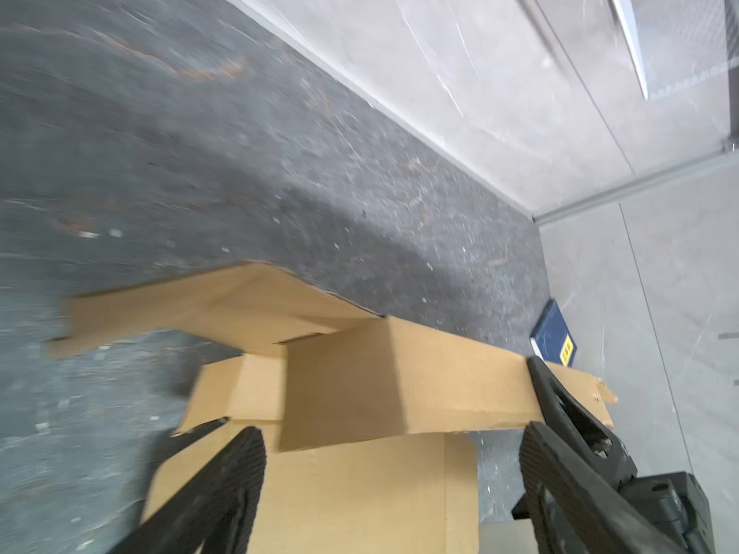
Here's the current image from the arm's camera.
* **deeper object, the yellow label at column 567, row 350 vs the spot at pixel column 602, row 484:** The yellow label at column 567, row 350.
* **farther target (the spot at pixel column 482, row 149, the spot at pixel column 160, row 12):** The spot at pixel column 482, row 149.
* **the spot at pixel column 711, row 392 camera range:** 57.5 cm.
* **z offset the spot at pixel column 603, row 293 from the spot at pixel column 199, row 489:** 65.1 cm.
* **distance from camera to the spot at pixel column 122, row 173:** 25.5 cm.
